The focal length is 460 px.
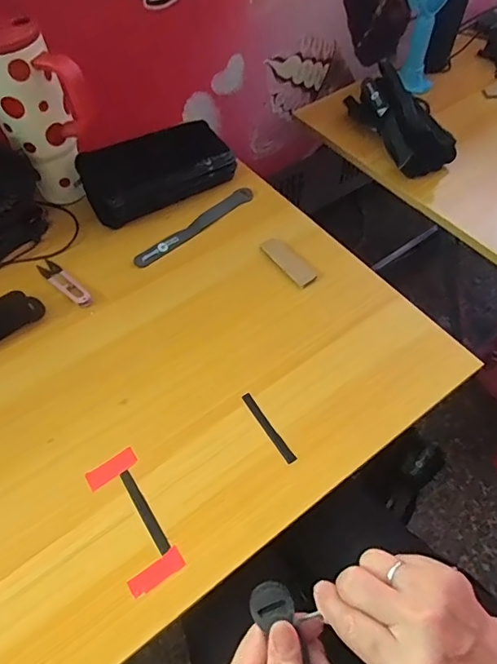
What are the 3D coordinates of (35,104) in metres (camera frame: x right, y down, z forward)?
(-0.249, -0.265, 0.535)

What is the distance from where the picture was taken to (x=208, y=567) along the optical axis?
0.405m

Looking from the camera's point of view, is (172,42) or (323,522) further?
(172,42)

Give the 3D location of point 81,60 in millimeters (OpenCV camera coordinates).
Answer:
(-232, -377, 638)

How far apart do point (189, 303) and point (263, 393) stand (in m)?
0.141

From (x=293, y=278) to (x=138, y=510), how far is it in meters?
0.312

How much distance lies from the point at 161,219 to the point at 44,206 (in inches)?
6.65

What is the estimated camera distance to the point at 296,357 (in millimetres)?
527

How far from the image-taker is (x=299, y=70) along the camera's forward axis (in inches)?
32.84

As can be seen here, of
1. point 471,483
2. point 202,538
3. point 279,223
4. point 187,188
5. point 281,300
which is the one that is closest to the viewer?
point 202,538

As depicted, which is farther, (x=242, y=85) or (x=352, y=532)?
(x=242, y=85)

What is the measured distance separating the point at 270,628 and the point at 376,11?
986 mm

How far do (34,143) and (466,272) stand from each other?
3.368 ft

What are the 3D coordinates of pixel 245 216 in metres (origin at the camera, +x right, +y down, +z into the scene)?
(-0.004, -0.156, 0.621)

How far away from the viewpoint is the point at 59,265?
0.593m

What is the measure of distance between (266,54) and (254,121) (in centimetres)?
11.6

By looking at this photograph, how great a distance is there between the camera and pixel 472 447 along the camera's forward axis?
1.013 meters

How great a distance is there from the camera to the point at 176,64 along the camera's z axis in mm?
693

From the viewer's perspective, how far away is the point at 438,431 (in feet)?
3.357

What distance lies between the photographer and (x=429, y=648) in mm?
252

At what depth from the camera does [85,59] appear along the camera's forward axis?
0.641 metres

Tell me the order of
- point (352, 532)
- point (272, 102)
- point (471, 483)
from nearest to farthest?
point (352, 532), point (272, 102), point (471, 483)

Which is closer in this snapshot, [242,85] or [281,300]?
[281,300]
